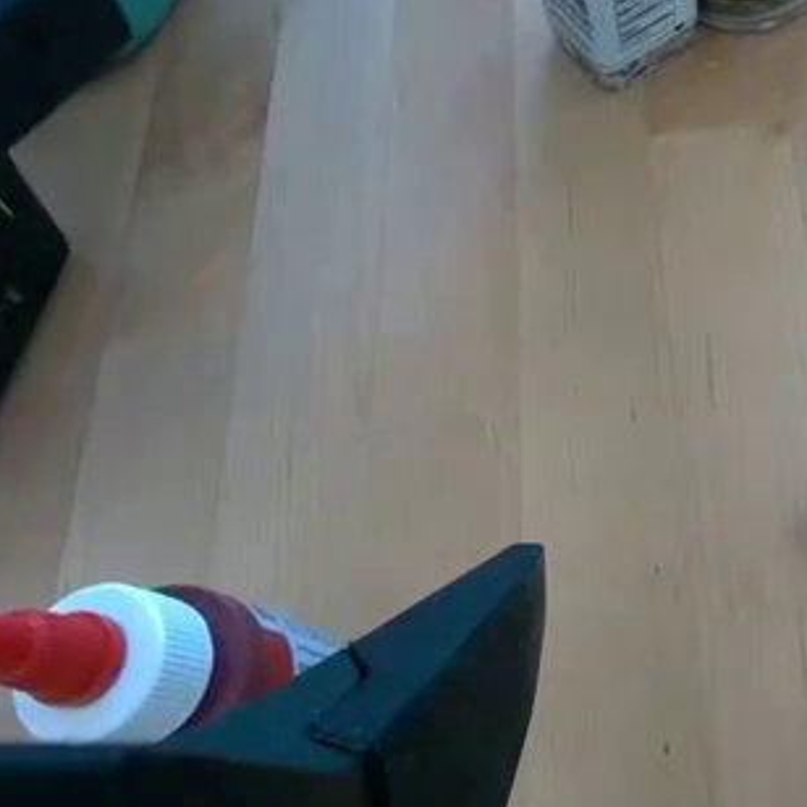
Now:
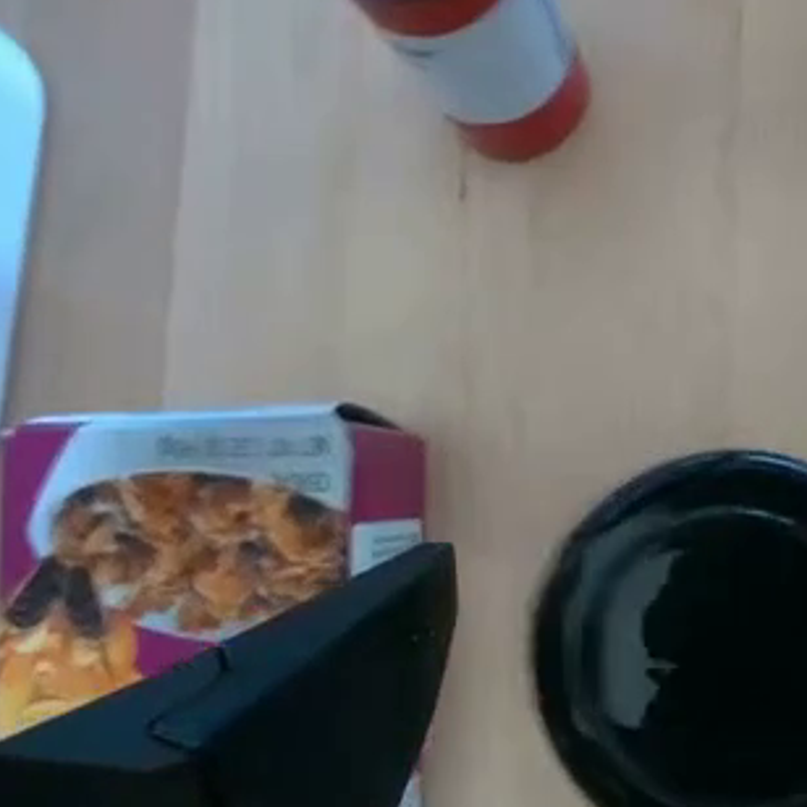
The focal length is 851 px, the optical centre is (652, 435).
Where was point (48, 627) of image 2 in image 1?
out of view
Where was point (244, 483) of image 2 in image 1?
out of view
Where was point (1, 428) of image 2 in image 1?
out of view
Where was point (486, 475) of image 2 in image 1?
out of view
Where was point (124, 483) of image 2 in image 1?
out of view
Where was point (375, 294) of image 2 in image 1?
out of view
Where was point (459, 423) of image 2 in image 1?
out of view
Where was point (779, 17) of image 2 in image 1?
[555, 619]
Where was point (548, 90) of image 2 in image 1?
hidden
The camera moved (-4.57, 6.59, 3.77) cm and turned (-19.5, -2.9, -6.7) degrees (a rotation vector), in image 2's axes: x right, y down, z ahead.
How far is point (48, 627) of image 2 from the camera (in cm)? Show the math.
Match in image 1: out of view, so can't triangulate
Estimated depth: about 16.4 cm
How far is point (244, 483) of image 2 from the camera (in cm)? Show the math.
Match in image 1: out of view, so can't triangulate
Estimated depth: about 16.3 cm
